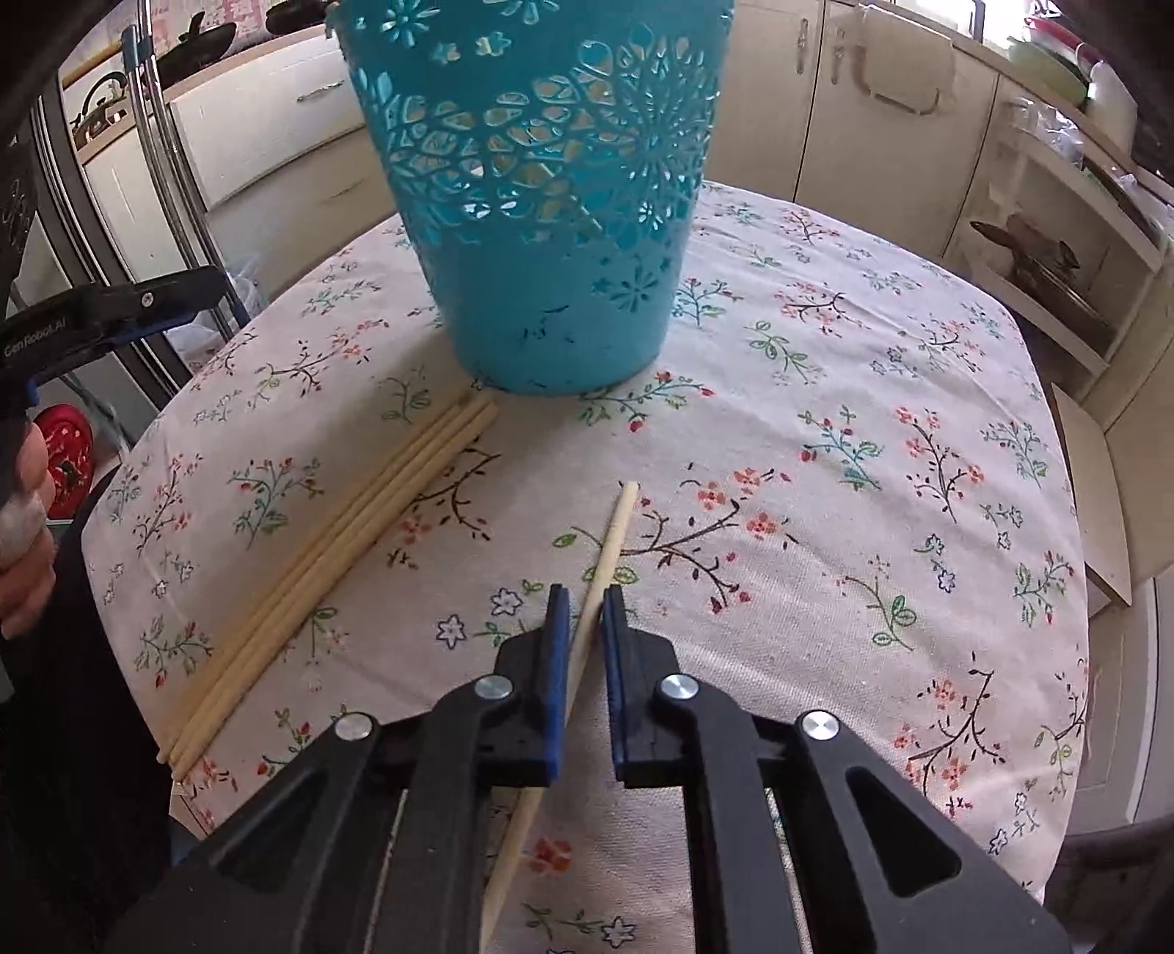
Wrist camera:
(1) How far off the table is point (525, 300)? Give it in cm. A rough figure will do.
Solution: Its height is 5 centimeters.
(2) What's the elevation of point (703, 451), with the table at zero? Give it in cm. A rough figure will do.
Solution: It's 0 centimeters up.
